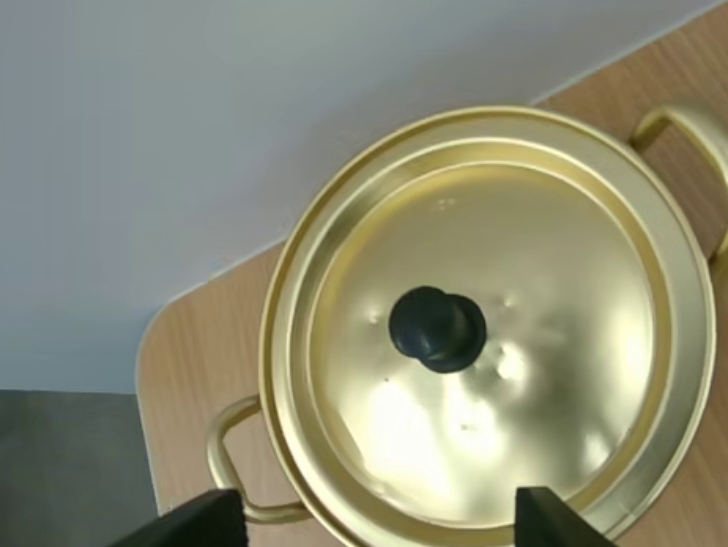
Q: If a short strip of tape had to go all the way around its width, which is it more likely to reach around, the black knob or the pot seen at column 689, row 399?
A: The black knob.
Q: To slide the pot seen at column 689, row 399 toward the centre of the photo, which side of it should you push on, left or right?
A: Right.
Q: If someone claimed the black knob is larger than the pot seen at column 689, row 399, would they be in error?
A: Yes.
